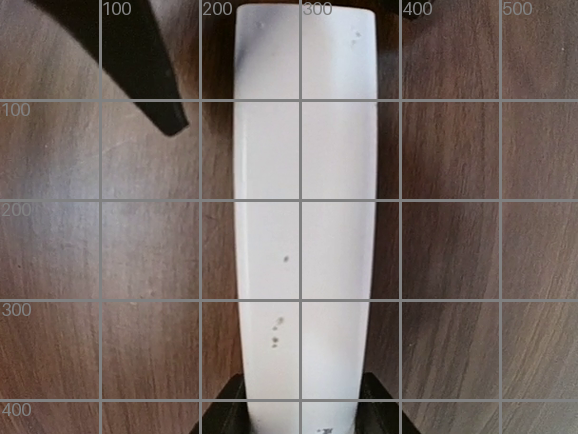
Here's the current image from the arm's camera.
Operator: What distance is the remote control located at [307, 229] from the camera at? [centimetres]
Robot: 6.4 cm.
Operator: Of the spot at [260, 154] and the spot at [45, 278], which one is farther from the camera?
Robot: The spot at [45, 278].
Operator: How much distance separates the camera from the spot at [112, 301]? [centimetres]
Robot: 9.0 cm.
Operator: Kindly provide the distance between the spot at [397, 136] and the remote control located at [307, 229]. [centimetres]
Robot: 4.3 cm.
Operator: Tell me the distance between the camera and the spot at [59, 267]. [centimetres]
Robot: 8.7 cm.
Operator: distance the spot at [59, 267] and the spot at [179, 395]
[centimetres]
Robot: 6.0 cm.
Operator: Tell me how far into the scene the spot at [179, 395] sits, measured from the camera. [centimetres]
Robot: 9.7 cm.
